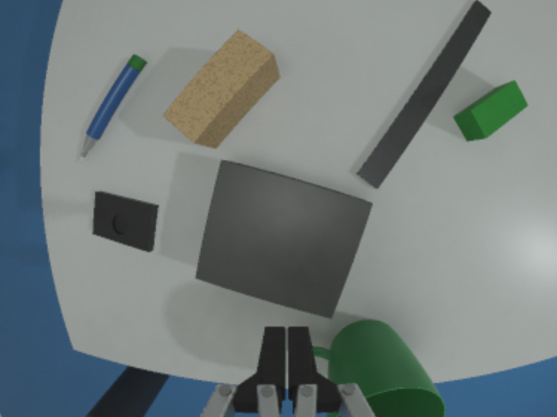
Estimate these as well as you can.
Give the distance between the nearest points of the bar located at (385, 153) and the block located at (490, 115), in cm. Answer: 2.2
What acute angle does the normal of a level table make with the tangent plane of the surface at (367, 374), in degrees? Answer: 2
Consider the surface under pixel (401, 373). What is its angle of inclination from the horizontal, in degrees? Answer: 88
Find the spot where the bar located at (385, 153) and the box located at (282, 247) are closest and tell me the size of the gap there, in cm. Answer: 1.4
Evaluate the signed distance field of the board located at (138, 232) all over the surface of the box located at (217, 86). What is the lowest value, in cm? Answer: 8.0
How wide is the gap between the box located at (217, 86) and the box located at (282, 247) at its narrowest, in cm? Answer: 1.9
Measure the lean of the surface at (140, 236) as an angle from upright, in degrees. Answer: 90
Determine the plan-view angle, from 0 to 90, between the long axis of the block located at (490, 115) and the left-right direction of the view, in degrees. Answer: 36
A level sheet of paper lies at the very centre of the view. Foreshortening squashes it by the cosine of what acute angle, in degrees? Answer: 9
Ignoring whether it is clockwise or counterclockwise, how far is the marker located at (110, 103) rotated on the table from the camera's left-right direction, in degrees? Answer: 52
